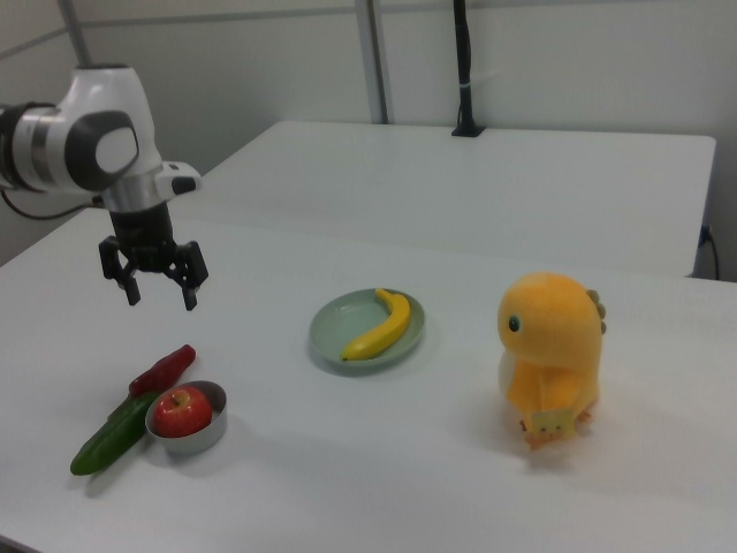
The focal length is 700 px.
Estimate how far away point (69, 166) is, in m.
0.780
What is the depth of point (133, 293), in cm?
103.1
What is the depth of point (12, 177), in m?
0.818
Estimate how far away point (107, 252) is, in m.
0.993
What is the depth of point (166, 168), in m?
0.933
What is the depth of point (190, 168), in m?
0.957
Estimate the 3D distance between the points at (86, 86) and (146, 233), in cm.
20.4
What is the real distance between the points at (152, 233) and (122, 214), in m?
0.045
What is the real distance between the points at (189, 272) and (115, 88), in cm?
26.4
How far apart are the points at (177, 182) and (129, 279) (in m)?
0.183
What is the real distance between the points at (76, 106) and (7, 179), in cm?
12.2
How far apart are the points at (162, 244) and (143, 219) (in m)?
0.051
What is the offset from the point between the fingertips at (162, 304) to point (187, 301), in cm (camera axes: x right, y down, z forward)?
4.3, -0.6, -2.9
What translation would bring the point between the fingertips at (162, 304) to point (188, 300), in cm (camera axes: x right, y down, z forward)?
4.5, -0.8, -2.8
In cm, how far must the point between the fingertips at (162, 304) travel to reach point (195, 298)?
5.6
